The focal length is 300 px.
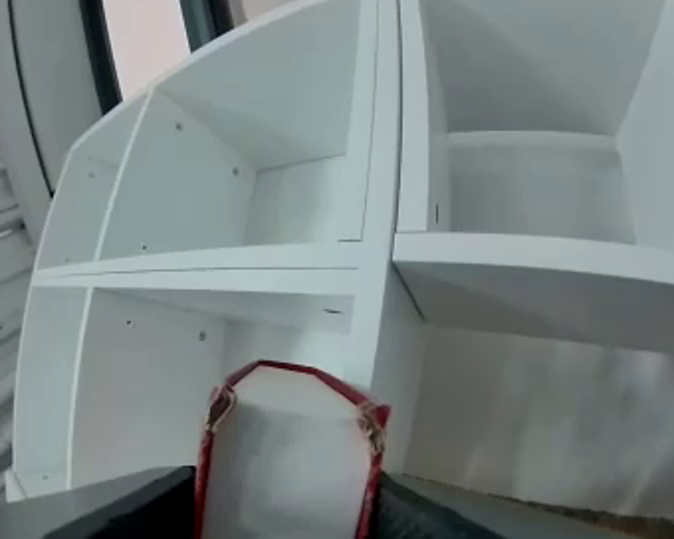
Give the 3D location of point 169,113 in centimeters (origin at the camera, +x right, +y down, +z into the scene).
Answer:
(-23.6, -24.2, 38.8)

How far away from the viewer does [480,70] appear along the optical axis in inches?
12.88

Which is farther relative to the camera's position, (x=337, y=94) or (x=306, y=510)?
(x=337, y=94)

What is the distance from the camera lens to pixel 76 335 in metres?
0.475

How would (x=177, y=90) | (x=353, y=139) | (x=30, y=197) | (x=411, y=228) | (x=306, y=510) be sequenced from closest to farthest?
(x=306, y=510) < (x=411, y=228) < (x=353, y=139) < (x=177, y=90) < (x=30, y=197)

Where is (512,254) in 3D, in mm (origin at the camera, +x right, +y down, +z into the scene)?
(81, -9, 135)

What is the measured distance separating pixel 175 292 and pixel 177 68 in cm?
32.9

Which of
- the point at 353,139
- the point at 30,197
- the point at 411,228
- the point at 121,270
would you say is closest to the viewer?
the point at 411,228

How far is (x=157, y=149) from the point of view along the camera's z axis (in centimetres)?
37.1

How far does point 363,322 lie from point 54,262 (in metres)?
0.648

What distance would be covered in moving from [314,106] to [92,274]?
0.371 m

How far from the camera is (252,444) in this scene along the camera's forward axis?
0.075 meters

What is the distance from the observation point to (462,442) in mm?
497

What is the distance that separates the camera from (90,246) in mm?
518

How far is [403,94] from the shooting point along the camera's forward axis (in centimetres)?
18.7

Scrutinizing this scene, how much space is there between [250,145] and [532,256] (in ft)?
1.616

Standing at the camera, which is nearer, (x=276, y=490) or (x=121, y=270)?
(x=276, y=490)

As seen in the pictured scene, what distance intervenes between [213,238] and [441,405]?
1.676 ft

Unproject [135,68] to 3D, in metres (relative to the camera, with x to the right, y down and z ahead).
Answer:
(-0.897, -1.014, 1.136)

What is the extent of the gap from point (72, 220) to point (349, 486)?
0.713 meters

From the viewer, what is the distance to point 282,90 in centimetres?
38.6

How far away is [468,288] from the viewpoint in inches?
7.18

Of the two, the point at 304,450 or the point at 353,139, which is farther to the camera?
the point at 353,139
